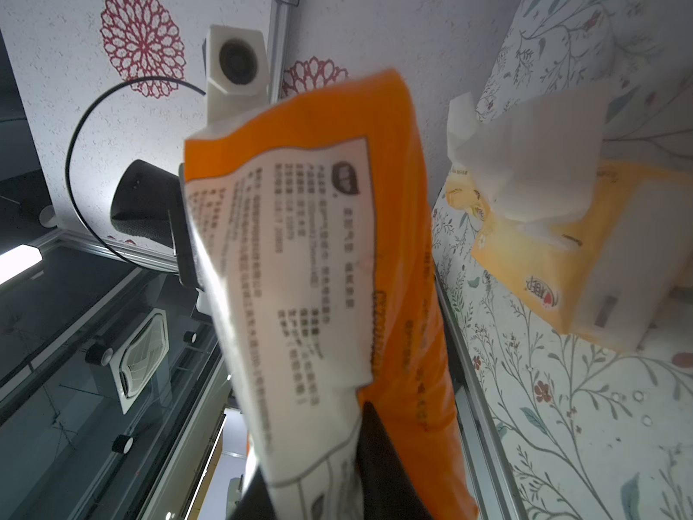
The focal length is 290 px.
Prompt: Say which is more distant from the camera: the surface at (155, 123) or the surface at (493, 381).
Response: surface at (155, 123)

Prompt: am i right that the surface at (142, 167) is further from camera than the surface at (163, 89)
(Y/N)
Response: N

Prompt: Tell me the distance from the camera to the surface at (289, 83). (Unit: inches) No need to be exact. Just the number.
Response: 23

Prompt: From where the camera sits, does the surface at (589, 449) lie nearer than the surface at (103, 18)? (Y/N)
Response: Y

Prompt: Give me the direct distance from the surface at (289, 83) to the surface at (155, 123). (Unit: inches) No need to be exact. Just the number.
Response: 12

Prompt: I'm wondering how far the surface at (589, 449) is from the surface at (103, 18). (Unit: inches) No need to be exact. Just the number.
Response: 35

